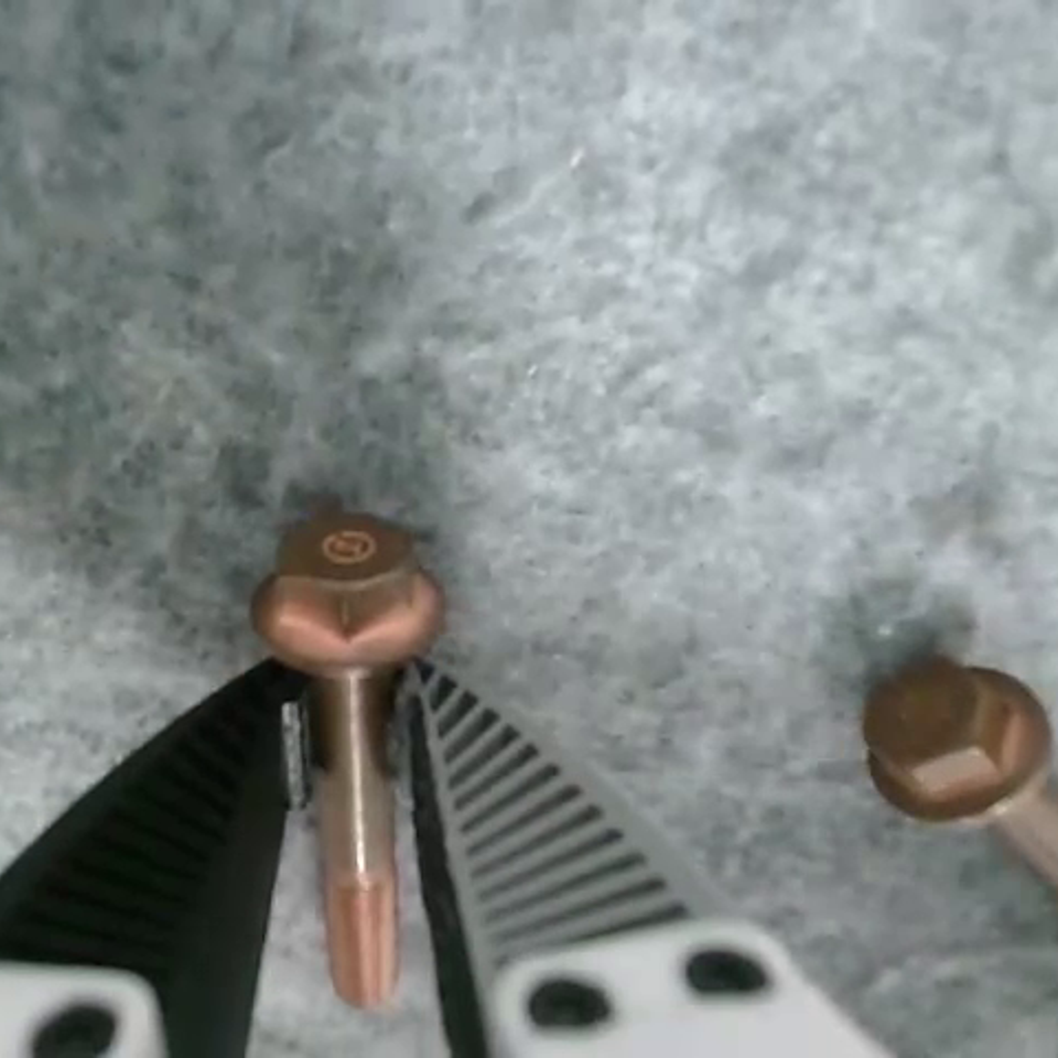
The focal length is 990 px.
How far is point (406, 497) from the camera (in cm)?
11.4
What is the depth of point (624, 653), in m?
0.12
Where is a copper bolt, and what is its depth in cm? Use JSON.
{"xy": [955, 737], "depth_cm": 11.1}
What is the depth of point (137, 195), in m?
0.10
